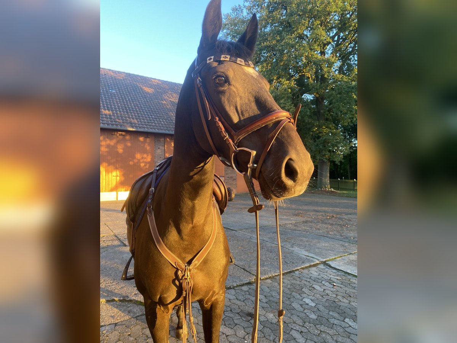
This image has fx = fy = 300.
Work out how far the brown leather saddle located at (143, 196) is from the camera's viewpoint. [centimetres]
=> 157.6 cm
